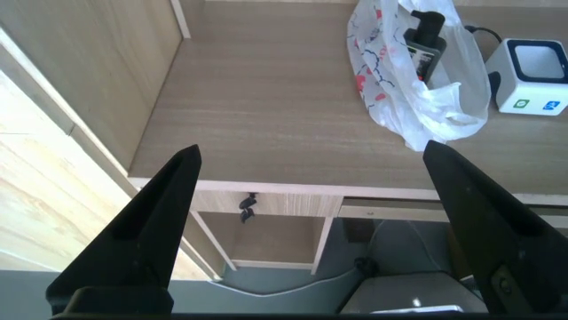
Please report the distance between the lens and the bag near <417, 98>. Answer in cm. 35
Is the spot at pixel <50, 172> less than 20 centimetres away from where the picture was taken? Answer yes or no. no
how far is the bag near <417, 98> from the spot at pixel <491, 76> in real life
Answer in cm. 26
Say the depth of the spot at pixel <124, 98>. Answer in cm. 40
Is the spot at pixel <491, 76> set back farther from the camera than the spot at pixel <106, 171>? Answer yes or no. yes
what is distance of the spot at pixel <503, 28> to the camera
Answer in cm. 62
